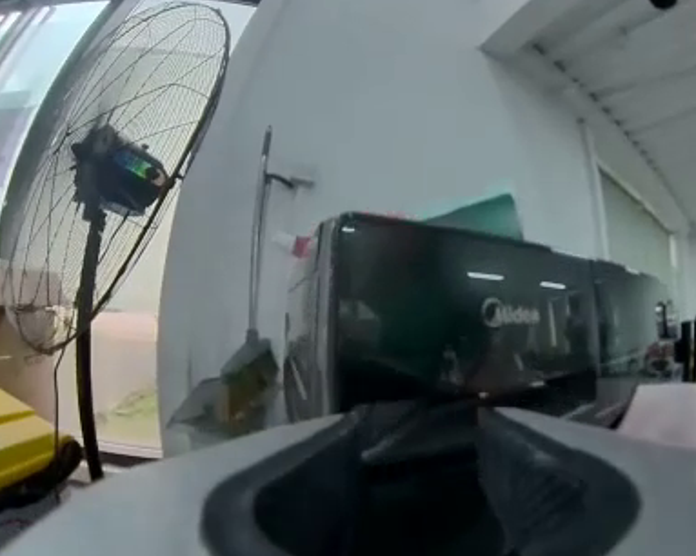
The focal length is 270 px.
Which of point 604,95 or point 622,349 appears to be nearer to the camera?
point 622,349

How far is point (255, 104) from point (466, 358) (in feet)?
3.491

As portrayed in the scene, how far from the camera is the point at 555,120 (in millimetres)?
1409

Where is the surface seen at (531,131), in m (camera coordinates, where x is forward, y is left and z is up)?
(1.301, -1.066, 0.908)

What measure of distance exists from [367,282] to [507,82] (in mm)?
1912

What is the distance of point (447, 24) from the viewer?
1187 mm

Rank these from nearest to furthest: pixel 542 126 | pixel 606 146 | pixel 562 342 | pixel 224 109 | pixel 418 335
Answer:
pixel 418 335 < pixel 562 342 < pixel 224 109 < pixel 542 126 < pixel 606 146

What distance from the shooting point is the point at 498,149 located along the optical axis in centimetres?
119.0

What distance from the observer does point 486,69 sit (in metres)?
1.236

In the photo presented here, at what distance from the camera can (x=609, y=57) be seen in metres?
1.049

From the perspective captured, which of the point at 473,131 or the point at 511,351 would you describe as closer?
the point at 511,351

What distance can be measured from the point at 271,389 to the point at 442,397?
2.263 feet

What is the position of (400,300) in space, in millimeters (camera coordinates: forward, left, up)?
(132, -26, -11)

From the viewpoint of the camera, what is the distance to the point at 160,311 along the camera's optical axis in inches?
29.74

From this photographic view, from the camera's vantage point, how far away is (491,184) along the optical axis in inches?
45.42

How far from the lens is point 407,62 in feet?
3.527

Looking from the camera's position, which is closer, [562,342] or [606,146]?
[562,342]

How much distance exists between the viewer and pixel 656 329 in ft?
0.680

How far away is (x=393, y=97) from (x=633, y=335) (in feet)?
3.931

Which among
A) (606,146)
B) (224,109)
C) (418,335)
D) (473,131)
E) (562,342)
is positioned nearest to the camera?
(418,335)

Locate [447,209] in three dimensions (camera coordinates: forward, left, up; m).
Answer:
(0.204, -0.078, 0.055)

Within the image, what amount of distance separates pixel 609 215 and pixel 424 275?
272.0 centimetres

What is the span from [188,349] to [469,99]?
1603mm
